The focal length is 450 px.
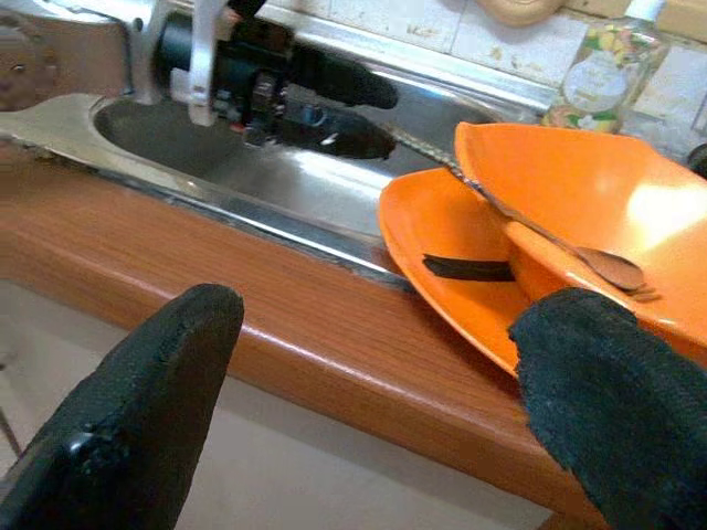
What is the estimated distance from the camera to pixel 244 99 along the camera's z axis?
0.256 meters

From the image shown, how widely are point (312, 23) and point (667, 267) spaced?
587mm

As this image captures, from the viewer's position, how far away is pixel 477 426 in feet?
0.599

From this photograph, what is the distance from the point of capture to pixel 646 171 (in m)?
0.291

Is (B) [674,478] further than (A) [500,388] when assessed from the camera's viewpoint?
No

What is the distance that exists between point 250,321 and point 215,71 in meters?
0.146

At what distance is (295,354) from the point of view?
0.643 ft

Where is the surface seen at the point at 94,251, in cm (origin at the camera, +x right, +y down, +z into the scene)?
(-12.8, -0.5, 22.0)

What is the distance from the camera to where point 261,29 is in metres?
0.255

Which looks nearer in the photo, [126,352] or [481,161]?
[126,352]

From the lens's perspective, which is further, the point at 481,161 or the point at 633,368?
the point at 481,161

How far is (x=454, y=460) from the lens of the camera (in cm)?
19.2

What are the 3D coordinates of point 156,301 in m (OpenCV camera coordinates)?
(-0.092, 0.019, 0.208)

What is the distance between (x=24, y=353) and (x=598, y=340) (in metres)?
0.372

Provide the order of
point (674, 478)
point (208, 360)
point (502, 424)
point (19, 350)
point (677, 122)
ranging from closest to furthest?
point (674, 478) < point (208, 360) < point (502, 424) < point (19, 350) < point (677, 122)

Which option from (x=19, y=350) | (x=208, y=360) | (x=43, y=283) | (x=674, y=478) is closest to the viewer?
(x=674, y=478)

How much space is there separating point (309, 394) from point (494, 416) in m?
0.080

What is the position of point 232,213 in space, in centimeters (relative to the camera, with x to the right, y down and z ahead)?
(-7.0, -2.7, 25.7)

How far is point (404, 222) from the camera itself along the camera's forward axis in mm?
254

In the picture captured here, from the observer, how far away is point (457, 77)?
60.8 cm

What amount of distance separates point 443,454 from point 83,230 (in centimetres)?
20.9

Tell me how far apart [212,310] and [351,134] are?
193 mm

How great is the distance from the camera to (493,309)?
0.225m
